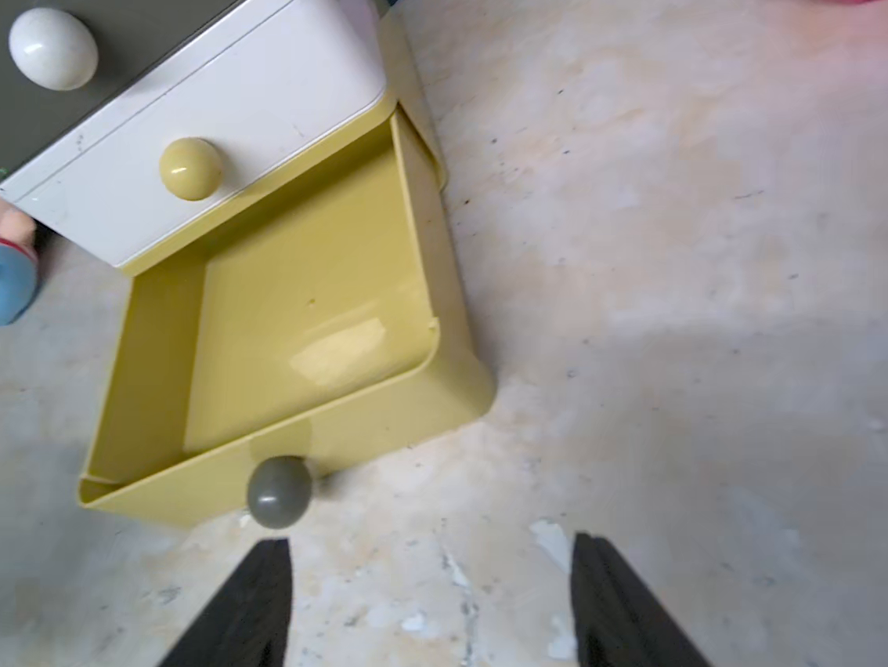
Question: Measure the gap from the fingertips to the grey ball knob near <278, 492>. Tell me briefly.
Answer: Something like 14.6 cm.

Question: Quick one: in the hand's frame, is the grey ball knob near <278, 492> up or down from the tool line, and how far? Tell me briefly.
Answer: The gripper should go 9.2 cm down.

